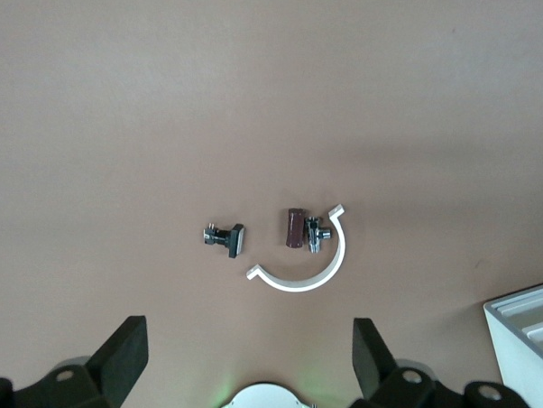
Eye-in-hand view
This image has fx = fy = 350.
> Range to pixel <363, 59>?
Approximately 0.52 metres.
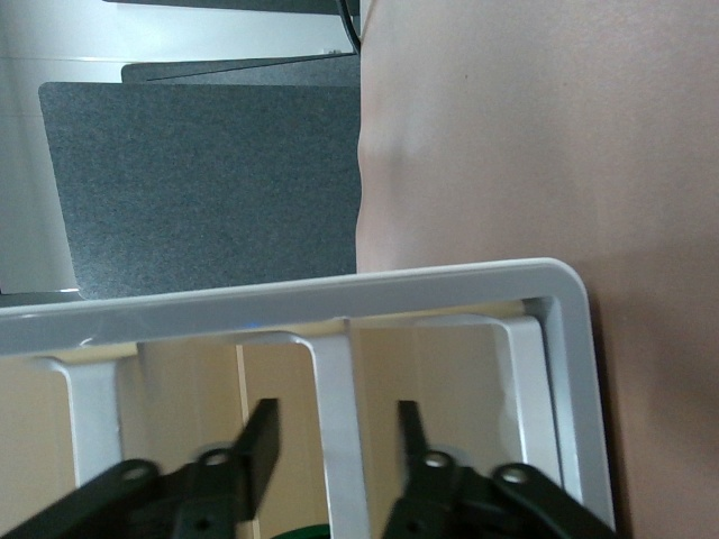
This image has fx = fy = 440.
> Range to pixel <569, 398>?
Approximately 0.14 metres.
